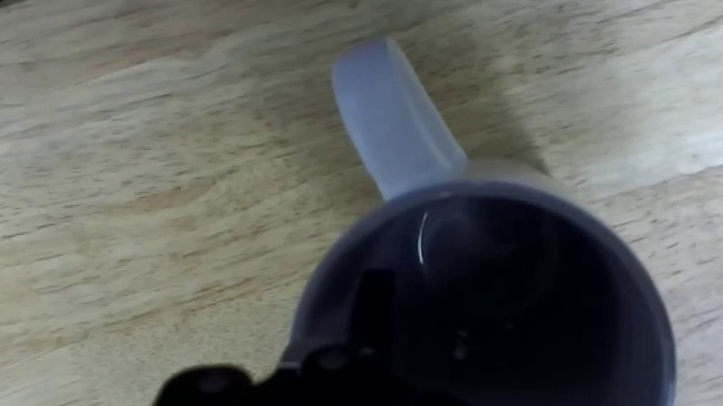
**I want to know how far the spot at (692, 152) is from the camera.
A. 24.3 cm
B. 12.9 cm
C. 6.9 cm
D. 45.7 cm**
A

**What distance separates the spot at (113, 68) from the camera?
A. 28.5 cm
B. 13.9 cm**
A

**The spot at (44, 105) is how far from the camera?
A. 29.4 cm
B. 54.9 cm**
A

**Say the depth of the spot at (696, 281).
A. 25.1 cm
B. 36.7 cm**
A

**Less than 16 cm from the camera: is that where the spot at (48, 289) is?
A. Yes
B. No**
B

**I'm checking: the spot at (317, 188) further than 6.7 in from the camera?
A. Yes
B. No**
A

